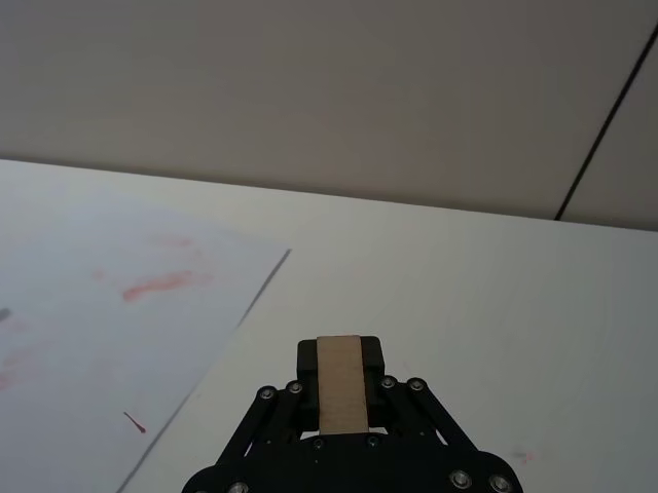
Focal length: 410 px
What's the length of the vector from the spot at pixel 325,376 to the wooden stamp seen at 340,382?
0.6 centimetres.
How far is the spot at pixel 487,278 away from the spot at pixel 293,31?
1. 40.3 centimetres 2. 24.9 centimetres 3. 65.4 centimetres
2. 24.9 centimetres
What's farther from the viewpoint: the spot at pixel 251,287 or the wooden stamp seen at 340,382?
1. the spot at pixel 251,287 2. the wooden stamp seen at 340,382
1. the spot at pixel 251,287
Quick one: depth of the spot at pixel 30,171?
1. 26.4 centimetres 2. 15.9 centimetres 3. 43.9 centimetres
3. 43.9 centimetres
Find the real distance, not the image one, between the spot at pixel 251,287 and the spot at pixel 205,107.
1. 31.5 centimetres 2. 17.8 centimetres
2. 17.8 centimetres
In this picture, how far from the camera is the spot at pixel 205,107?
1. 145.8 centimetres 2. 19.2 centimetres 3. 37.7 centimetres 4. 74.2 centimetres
3. 37.7 centimetres
